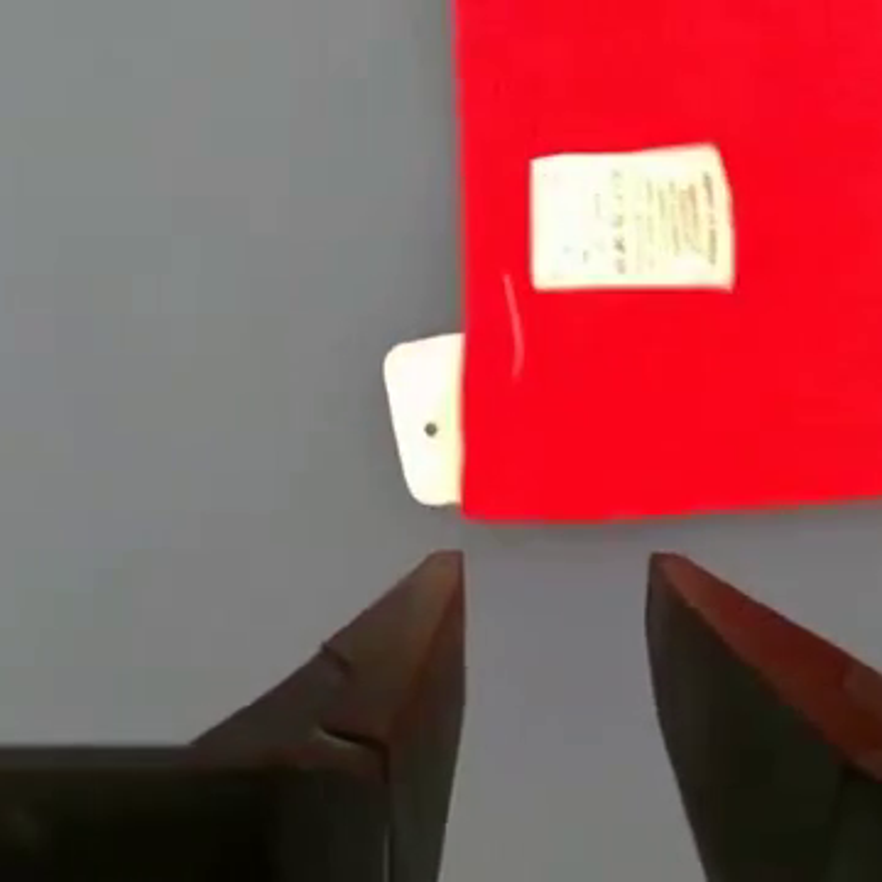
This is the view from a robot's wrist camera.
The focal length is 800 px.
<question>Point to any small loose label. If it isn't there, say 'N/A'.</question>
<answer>x=427, y=425</answer>
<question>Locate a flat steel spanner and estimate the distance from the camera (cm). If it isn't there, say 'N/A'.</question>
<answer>N/A</answer>
